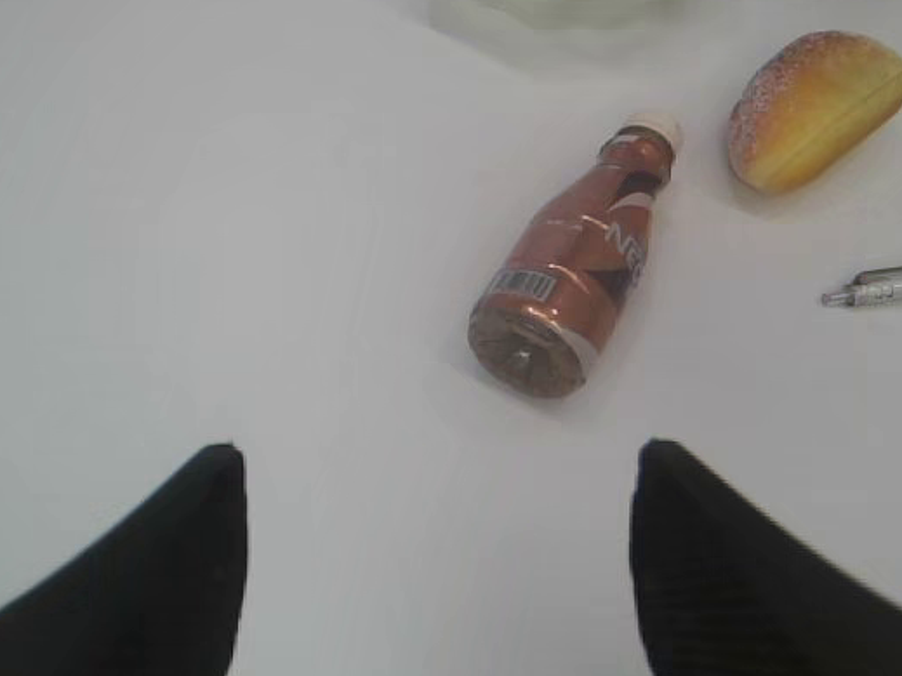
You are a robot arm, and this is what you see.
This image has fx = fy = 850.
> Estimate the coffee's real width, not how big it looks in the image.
about 5.4 centimetres
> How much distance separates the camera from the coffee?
about 36.2 centimetres
